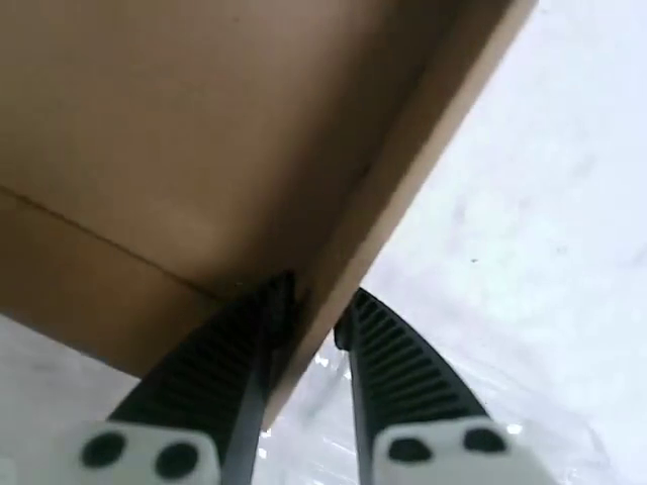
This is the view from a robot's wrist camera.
point (496, 269) z-depth: 15.5 cm.
lens-to-box at (202, 122) distance: 13.7 cm.
point (244, 144) vs point (236, 449) nearer: Point (236, 449).
spatial distance the box at (202, 122) to point (328, 178): 4.1 cm.
point (462, 331) observed depth: 15.9 cm.
foreground pick, point (417, 289) vs point (383, 332): Point (383, 332).
measured depth of point (328, 178): 14.1 cm.
